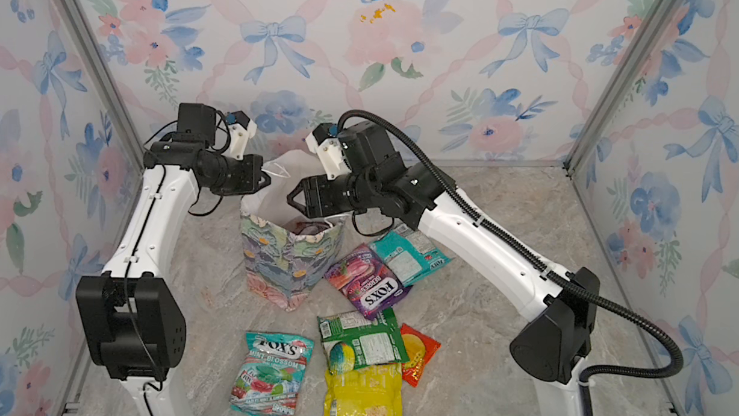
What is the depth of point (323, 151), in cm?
73.0
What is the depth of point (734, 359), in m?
0.769
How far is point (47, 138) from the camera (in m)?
0.863
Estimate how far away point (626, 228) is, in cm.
105.5
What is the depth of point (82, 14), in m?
0.932
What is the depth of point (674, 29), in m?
0.907
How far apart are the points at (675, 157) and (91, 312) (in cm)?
106.8
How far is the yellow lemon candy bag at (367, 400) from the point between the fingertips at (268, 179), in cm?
45.2
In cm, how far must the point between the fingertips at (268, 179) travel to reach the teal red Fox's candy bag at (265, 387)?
38.9
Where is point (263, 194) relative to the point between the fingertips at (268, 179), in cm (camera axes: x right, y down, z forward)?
-0.8, 3.0, -1.4
